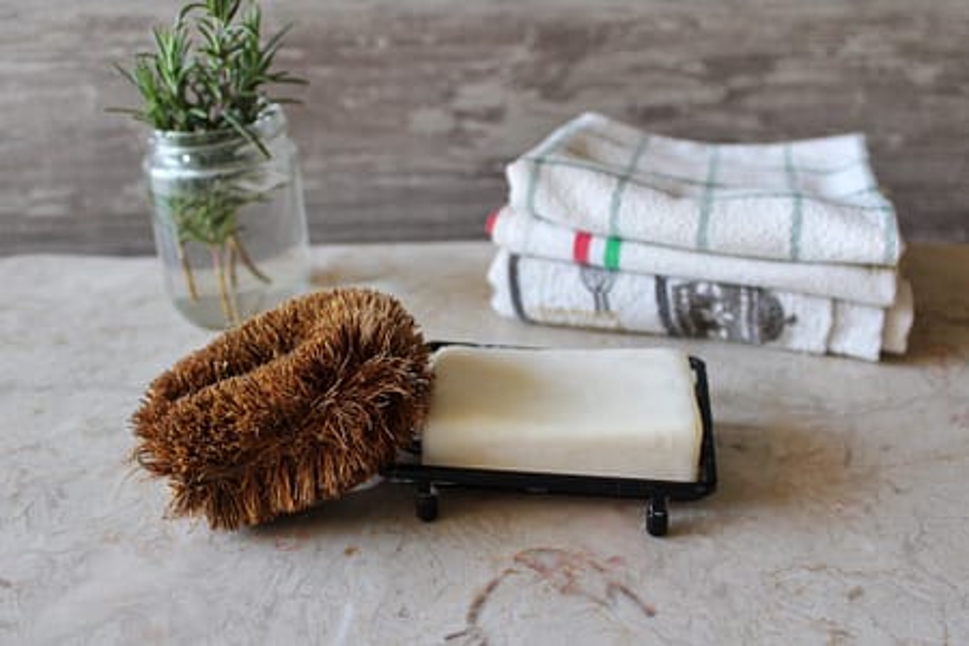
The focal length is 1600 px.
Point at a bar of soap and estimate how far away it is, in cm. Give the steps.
Pixel: (565, 412)
Edges: (431, 408), (700, 420)
Size in pixels = sqrt((700 - 431)^2 + (420 - 408)^2) = 269 px
Physical size ≈ 10.0 cm
Depth = focal length * physical size / size in pixels = 1600 * 10.0 / 269 = 59.5 cm
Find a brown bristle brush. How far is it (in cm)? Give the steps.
Pixel: (287, 408)
Edges: (151, 472), (423, 341)
Size in pixels = sqrt((423 - 151)^2 + (472 - 341)^2) = 302 px
Physical size ≈ 10.9 cm
Depth = focal length * physical size / size in pixels = 1600 * 10.9 / 302 = 57.7 cm
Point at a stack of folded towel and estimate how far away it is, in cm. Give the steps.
Pixel: (705, 240)
Edges: (489, 218), (894, 261)
Size in pixels = sqrt((894 - 489)^2 + (261 - 218)^2) = 407 px
Physical size ≈ 17.8 cm
Depth = focal length * physical size / size in pixels = 1600 * 17.8 / 407 = 70.0 cm
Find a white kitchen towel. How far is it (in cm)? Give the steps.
Pixel: (683, 306)
Edges: (489, 281), (881, 332)
Size in pixels = sqrt((881 - 489)^2 + (332 - 281)^2) = 395 px
Physical size ≈ 17.5 cm
Depth = focal length * physical size / size in pixels = 1600 * 17.5 / 395 = 70.9 cm
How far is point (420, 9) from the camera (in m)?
0.81
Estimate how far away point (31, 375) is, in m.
0.71
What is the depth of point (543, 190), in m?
0.70
